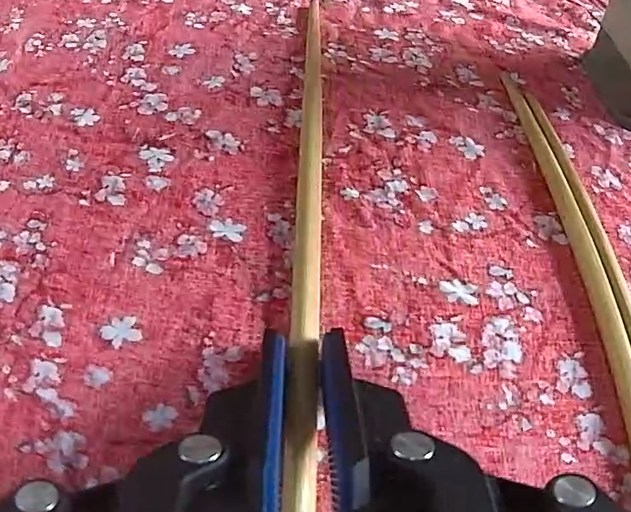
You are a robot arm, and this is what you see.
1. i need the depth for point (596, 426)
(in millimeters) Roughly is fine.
122 mm
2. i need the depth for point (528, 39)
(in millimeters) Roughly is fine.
228 mm
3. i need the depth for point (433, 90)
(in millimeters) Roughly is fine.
198 mm
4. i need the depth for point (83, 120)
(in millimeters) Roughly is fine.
179 mm
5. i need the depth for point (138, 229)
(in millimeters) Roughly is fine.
151 mm
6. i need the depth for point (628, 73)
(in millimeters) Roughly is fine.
186 mm
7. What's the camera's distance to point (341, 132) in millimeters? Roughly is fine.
180 mm
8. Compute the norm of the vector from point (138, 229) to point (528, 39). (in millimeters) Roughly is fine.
201 mm
